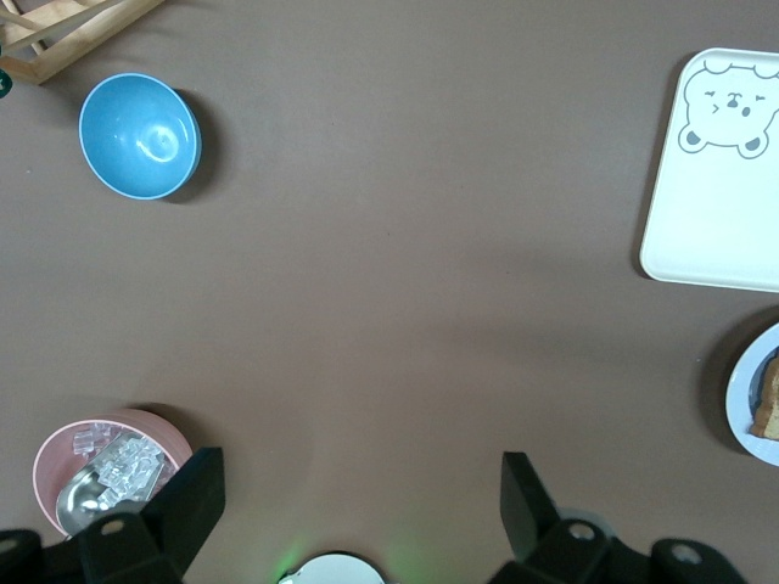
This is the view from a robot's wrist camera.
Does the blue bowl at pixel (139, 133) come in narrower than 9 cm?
No.
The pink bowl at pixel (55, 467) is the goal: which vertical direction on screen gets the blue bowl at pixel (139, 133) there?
Down.
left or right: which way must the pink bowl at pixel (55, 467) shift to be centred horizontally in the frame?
Right.
